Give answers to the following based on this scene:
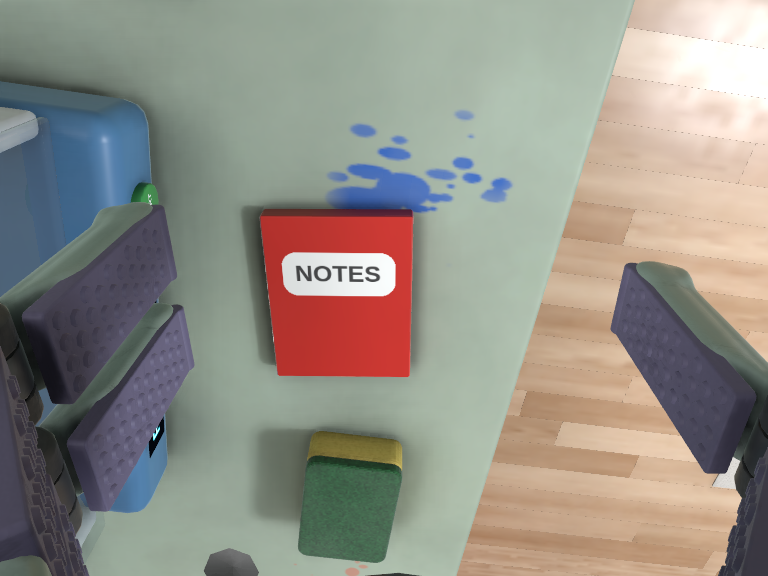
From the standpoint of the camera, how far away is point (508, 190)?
31.8 centimetres

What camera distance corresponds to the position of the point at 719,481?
1.427 meters

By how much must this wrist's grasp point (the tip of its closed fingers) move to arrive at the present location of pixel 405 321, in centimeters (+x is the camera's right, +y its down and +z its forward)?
(1.0, 1.6, 21.3)

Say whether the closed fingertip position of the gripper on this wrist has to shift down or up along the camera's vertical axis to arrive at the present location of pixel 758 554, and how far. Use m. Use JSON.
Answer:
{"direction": "down", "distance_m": 0.026}

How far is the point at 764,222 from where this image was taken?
1105mm

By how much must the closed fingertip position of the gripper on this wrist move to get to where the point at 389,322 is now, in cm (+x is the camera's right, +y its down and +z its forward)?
(0.0, 1.7, 21.4)

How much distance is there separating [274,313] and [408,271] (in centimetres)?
8.5

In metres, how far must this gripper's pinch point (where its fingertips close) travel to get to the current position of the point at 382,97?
0.193

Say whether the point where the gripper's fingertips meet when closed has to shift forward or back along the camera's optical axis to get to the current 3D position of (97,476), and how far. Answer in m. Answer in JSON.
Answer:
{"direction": "back", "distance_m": 0.029}

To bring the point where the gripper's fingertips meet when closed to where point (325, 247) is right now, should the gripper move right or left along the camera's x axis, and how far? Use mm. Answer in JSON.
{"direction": "left", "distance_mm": 36}

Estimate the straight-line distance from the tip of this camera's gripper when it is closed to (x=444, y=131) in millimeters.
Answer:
194

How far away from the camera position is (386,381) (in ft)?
1.256

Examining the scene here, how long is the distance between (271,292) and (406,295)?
0.261ft

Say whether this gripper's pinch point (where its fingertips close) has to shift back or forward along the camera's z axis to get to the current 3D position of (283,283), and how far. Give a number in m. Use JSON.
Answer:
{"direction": "forward", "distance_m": 0.203}

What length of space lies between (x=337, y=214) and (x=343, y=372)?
4.17 inches

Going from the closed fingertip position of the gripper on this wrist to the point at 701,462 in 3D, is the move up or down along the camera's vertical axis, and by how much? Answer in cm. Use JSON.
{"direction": "down", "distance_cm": 2.6}

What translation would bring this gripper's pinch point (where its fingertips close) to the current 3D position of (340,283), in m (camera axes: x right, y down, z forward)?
(-0.028, -0.007, 0.202)

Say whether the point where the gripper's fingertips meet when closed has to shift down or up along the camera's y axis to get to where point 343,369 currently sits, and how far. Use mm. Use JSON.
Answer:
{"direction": "down", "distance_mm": 47}

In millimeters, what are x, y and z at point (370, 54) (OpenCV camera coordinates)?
(-7, -116, 286)

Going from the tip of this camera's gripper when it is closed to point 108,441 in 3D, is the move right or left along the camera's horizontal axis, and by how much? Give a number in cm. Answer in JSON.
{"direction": "left", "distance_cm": 5.4}
